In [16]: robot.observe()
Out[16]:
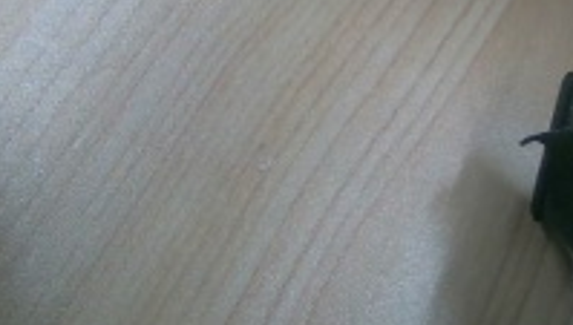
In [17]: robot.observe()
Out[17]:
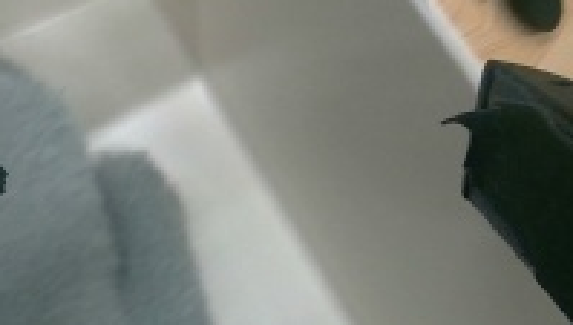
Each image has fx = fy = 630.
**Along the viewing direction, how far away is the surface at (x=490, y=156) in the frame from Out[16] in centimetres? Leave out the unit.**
10.5

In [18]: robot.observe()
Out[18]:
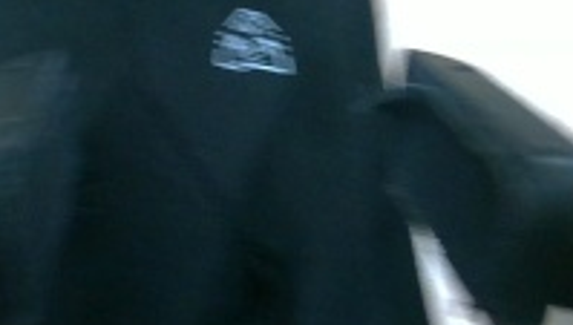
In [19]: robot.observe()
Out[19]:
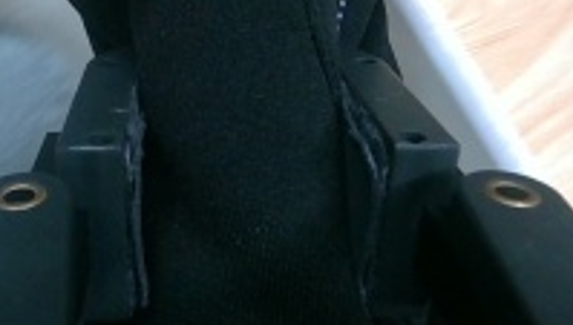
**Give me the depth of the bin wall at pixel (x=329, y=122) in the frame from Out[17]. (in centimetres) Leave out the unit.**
20.8

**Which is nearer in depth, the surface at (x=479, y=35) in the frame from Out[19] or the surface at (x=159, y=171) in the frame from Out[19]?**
surface at (x=159, y=171) in the frame from Out[19]

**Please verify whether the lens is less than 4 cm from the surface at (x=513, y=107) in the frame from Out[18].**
no

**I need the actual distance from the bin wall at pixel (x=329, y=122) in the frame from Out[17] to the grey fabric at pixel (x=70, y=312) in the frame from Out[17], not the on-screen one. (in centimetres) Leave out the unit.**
11.4

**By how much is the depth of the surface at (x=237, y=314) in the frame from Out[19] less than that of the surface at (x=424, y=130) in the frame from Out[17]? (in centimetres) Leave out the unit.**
8.4

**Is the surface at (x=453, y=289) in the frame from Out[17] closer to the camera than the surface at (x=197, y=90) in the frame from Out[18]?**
no

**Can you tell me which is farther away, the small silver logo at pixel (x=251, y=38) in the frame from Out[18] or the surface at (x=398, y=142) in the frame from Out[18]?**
small silver logo at pixel (x=251, y=38) in the frame from Out[18]

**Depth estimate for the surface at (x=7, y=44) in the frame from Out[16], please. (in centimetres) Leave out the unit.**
9.8

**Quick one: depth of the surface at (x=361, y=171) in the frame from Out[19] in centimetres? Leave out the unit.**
9.1

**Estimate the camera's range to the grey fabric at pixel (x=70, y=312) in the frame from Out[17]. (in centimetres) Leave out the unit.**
22.0

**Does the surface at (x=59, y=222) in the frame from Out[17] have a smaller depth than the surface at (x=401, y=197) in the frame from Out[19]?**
no

